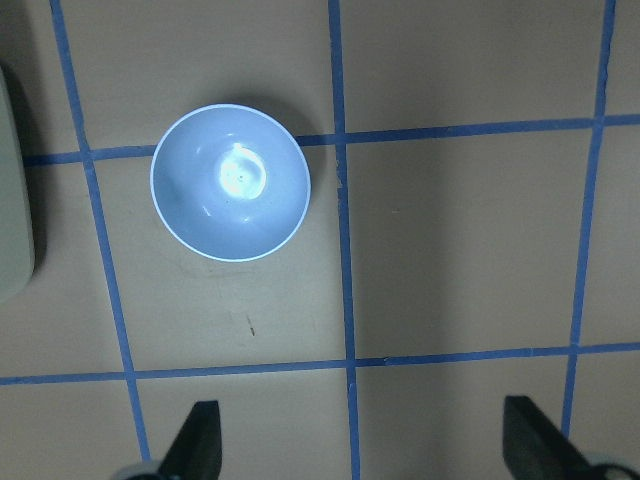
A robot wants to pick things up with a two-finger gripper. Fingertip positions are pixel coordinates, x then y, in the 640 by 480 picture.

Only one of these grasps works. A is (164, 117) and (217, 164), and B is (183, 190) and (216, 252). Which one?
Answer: A

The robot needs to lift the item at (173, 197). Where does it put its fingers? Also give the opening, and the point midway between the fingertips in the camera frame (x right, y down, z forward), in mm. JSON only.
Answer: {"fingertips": [[180, 248], [220, 195]], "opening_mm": 65, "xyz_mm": [-115, -19, 435]}

